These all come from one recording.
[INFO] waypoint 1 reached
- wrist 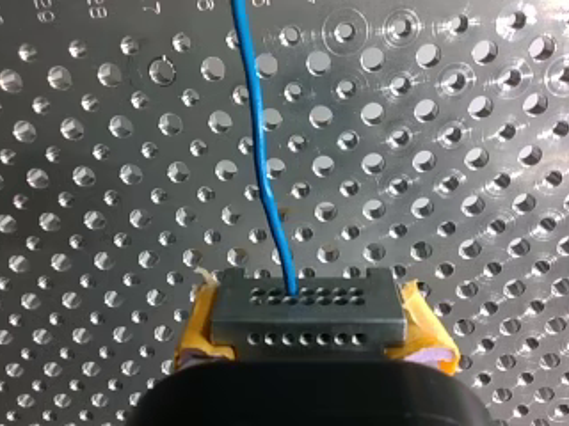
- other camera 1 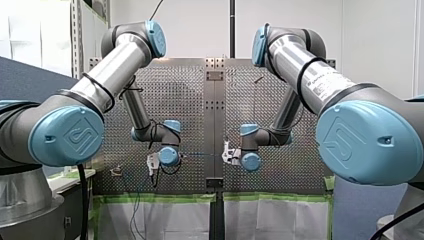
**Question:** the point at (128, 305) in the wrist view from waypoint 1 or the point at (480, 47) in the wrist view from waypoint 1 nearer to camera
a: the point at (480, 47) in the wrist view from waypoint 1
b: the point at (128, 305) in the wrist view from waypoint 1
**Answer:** a: the point at (480, 47) in the wrist view from waypoint 1

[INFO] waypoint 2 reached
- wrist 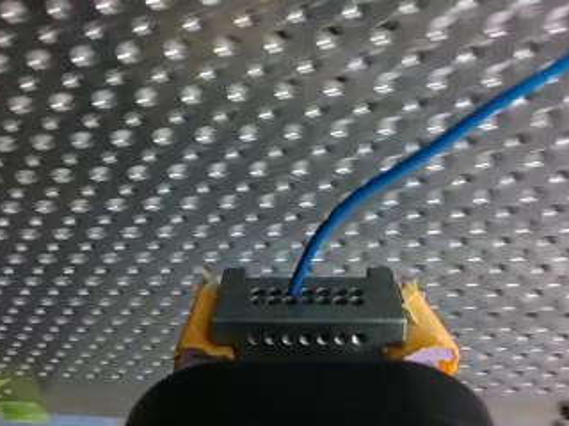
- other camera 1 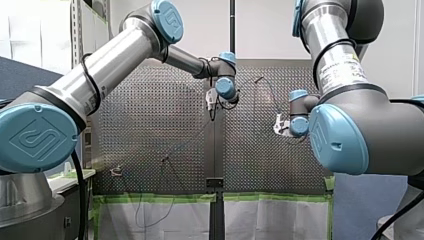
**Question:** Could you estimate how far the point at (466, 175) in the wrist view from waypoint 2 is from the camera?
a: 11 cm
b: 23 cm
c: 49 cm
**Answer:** b: 23 cm

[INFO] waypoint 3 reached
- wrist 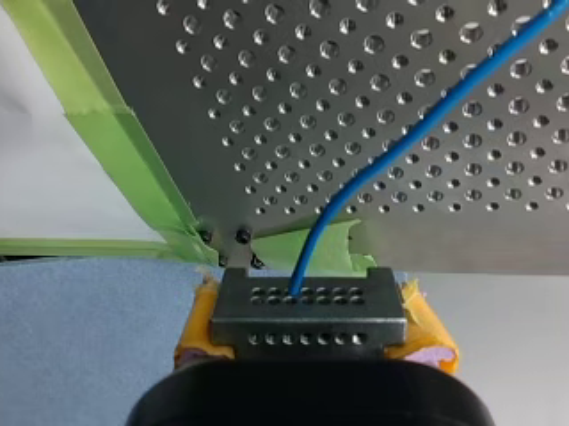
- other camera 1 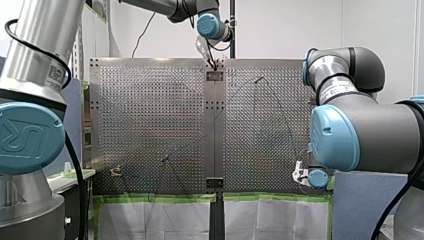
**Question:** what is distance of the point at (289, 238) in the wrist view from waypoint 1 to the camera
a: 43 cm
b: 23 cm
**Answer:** b: 23 cm

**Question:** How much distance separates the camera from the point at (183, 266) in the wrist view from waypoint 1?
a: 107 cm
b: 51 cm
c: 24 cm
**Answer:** c: 24 cm

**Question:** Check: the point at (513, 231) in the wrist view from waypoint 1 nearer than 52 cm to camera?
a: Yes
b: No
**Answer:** a: Yes

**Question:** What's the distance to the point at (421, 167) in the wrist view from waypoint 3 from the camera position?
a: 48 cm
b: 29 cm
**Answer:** b: 29 cm

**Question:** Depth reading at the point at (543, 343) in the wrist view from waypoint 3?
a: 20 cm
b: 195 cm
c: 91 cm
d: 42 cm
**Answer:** d: 42 cm

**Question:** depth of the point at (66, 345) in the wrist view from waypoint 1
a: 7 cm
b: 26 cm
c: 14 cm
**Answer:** b: 26 cm

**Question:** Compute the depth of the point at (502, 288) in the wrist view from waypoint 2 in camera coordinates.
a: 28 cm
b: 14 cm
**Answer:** a: 28 cm

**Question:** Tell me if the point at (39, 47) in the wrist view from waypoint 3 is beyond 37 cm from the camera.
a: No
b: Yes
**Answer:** a: No

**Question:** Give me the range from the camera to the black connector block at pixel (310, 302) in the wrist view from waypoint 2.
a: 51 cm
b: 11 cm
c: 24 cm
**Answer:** b: 11 cm

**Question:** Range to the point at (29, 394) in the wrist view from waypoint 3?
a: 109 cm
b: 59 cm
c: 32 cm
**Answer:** b: 59 cm

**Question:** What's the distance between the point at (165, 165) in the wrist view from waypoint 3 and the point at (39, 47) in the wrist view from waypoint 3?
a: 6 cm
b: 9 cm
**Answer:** b: 9 cm

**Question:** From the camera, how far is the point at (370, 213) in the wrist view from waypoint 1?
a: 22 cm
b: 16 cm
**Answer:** a: 22 cm

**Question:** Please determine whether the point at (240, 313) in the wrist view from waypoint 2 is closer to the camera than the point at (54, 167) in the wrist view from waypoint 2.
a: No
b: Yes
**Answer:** b: Yes

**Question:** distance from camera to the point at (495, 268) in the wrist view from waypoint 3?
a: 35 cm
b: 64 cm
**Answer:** a: 35 cm

